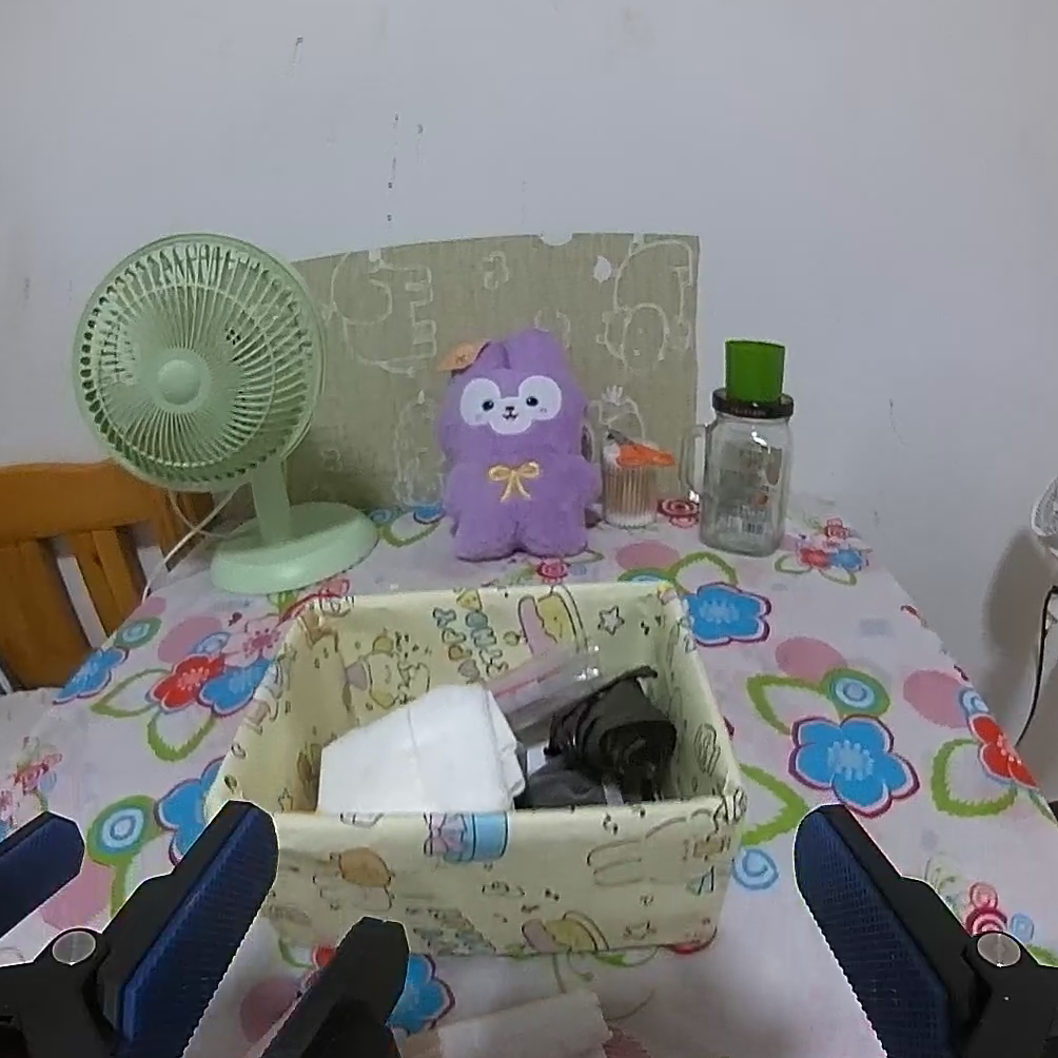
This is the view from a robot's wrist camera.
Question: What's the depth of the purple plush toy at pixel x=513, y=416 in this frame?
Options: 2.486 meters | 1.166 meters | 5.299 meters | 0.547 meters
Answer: 0.547 meters

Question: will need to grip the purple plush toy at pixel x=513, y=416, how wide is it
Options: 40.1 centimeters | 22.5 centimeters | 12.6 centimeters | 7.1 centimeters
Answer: 12.6 centimeters

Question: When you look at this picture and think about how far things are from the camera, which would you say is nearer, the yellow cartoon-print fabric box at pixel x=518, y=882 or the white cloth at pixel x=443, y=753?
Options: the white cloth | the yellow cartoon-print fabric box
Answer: the yellow cartoon-print fabric box

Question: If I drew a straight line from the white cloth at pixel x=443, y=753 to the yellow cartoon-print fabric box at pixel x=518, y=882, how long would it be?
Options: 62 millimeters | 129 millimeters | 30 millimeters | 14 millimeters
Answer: 62 millimeters

